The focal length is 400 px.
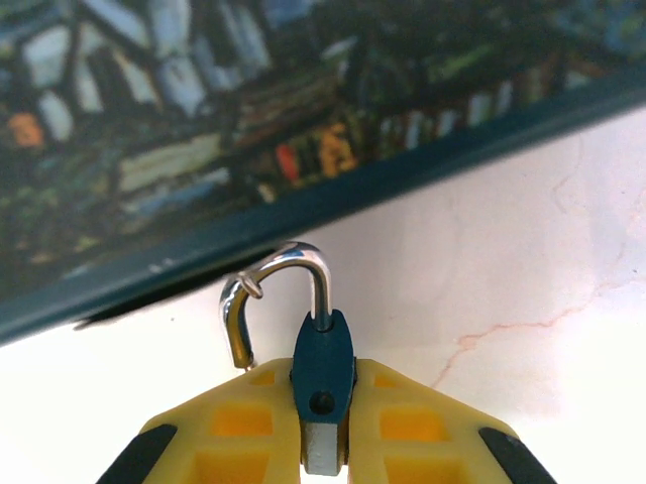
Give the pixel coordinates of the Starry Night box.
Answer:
(252,121)

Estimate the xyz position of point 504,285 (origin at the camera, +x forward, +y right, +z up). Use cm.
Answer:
(10.2, 4.7, -1.1)

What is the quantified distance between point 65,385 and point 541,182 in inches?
5.54

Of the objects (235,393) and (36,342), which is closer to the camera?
(235,393)

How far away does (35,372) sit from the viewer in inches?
4.37

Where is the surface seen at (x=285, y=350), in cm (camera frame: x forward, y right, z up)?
(10.6, -1.0, -2.9)

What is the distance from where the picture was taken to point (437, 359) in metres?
0.104

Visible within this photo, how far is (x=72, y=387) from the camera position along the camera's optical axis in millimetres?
110

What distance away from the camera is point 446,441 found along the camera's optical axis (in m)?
0.063

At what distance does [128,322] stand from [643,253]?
13.7 cm

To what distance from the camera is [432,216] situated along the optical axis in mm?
103

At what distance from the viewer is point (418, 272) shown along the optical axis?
0.340ft

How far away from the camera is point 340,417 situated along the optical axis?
67mm

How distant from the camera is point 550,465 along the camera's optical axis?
103mm

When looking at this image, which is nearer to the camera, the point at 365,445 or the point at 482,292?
the point at 365,445

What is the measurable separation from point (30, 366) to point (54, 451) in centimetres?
2.5

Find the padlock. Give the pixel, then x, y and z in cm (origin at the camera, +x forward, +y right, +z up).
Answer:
(323,354), at (7.6, 0.0, -2.2)

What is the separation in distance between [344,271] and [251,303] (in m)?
0.026
